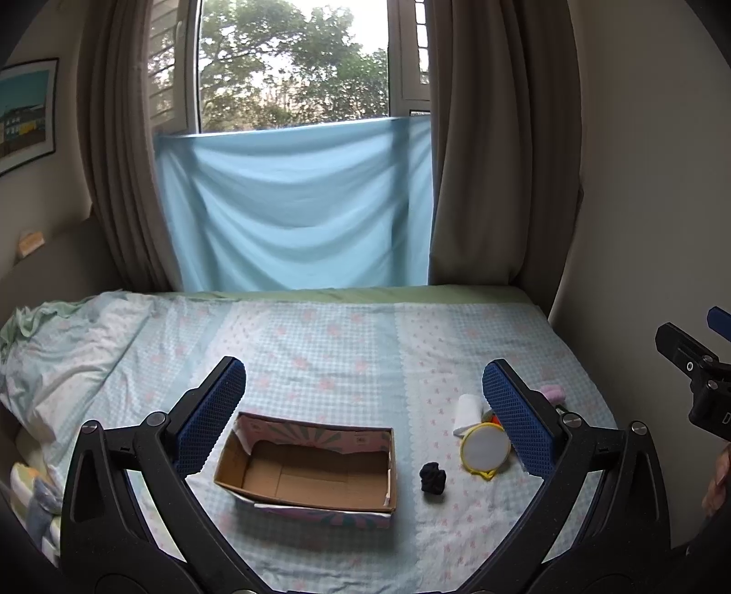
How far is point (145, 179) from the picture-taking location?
2.757ft

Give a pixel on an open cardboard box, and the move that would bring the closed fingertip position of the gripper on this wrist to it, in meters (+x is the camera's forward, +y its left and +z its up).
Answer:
[315, 471], offset (0.362, 0.105, -0.359)

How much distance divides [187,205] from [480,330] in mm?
1283

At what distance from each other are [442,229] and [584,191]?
59.1 centimetres

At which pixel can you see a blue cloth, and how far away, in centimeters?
(297,210), 107.1 centimeters

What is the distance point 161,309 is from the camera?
1040 millimetres

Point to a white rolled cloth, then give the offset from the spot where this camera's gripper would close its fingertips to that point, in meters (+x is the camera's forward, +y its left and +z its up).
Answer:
(469,414), offset (0.484, -0.260, -0.288)

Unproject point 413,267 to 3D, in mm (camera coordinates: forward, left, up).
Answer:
(1178, -202, 73)

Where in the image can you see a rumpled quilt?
(69, 352)

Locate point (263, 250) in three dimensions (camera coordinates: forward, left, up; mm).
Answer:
(1134, 431, 145)

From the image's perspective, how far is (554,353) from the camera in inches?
29.53

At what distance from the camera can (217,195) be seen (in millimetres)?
1013

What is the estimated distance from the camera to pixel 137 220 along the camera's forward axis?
3.127 ft

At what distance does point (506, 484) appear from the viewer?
43.5 cm

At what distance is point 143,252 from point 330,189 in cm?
94.1

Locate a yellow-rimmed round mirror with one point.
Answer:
(485,448)

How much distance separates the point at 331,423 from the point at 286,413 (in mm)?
122

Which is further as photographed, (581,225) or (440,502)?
(581,225)

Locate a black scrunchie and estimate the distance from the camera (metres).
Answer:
(433, 476), 0.436 metres

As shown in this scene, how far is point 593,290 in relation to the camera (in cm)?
77.1

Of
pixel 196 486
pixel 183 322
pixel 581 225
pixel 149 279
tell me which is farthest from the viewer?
pixel 149 279

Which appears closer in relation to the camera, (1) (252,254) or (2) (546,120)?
(2) (546,120)

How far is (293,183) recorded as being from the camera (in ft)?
3.346
